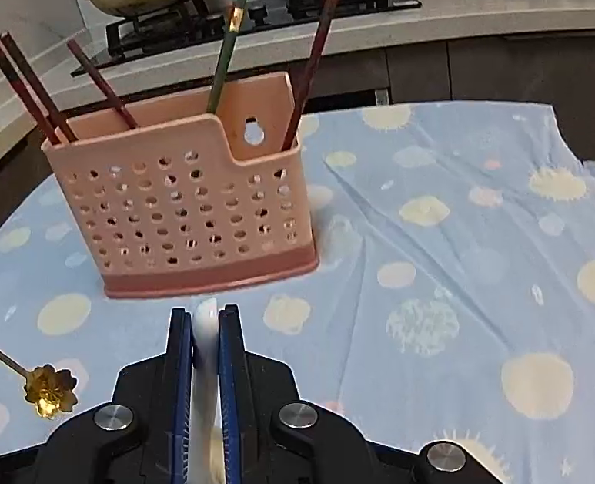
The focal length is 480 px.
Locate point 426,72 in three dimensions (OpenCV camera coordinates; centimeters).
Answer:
(24.7, -30.2, 82.3)

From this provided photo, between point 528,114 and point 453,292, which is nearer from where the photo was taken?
point 453,292

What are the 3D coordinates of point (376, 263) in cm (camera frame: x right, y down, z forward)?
(6.2, 1.8, 37.4)

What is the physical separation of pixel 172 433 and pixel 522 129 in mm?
545

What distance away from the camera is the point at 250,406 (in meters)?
0.084

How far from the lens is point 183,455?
0.073m

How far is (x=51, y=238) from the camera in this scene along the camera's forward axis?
47.3 centimetres

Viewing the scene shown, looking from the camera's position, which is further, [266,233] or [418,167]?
[418,167]

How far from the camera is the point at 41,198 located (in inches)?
22.03

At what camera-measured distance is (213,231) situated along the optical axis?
34.8 cm

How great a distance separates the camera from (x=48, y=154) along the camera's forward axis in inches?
11.98

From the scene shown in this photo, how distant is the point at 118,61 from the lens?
2.962 feet

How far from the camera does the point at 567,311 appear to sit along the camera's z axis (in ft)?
0.978

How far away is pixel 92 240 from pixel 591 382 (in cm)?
37.4

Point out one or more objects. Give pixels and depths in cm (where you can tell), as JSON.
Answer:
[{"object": "chopsticks", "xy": [38, 88]}, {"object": "gold spoon", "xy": [19, 367]}, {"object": "white ceramic spoon", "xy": [208, 428], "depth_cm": 11.2}]

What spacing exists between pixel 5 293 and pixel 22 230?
0.397 ft

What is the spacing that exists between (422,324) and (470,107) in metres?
0.343

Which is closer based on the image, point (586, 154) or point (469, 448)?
point (469, 448)
